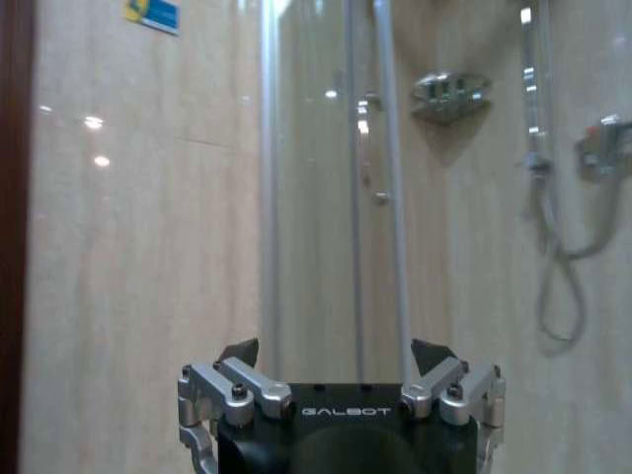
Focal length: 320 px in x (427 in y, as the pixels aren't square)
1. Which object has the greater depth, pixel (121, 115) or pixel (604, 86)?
pixel (604, 86)
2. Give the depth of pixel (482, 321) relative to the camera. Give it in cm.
122.7 centimeters
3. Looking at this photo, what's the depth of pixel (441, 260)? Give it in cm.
133.8 centimeters
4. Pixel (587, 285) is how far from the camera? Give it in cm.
96.7 centimeters
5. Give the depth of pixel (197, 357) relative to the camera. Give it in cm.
80.9 centimeters
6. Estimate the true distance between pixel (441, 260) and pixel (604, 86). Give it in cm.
65.3 centimeters
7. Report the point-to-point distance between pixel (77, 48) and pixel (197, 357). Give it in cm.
62.0 centimeters
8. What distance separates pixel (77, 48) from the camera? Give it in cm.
74.7 centimeters
